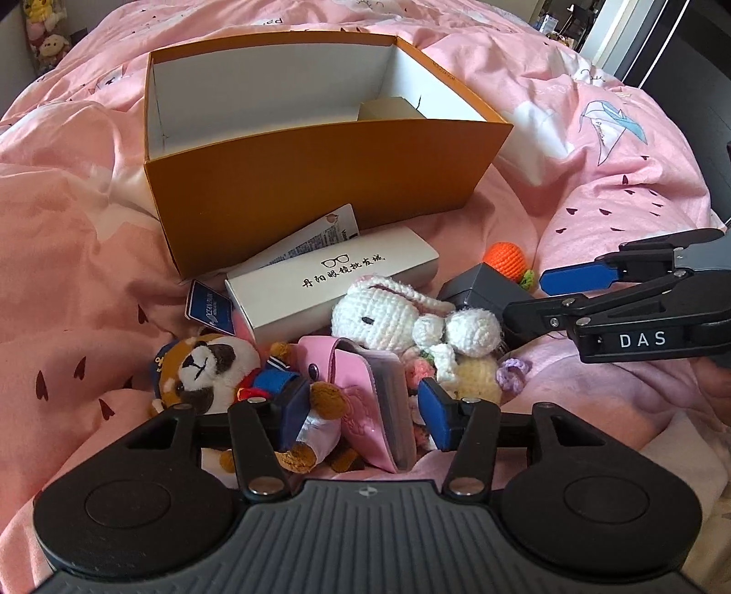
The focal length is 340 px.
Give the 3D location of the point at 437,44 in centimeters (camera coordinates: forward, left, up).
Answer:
(42.1, -11.4, 41.8)

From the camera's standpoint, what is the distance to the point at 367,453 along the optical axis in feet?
0.55

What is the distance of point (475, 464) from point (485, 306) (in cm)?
16.5

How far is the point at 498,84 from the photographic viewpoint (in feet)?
1.22

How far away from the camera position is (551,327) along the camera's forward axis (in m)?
0.16

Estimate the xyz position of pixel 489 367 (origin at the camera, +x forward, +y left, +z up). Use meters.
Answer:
(0.179, -0.068, -0.035)

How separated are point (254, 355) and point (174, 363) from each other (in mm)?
50

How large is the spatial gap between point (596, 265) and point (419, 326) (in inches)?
5.01

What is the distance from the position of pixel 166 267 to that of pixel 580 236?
363mm

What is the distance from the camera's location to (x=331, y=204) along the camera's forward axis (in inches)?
10.11

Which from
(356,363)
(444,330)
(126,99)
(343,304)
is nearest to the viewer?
(356,363)

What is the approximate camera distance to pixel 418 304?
0.21m

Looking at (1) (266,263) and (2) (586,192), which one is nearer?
(1) (266,263)

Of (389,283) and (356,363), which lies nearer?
(356,363)

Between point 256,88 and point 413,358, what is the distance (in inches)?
13.84

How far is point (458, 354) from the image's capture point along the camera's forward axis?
182 millimetres

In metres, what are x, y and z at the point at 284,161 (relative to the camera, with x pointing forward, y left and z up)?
(0.198, 0.052, 0.091)

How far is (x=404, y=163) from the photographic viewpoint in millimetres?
252

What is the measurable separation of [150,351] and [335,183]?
0.606ft

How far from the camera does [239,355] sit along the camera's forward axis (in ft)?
0.57

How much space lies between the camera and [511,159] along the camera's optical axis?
372 millimetres

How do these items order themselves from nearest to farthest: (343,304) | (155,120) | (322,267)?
1. (343,304)
2. (322,267)
3. (155,120)

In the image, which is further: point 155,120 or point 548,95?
point 548,95
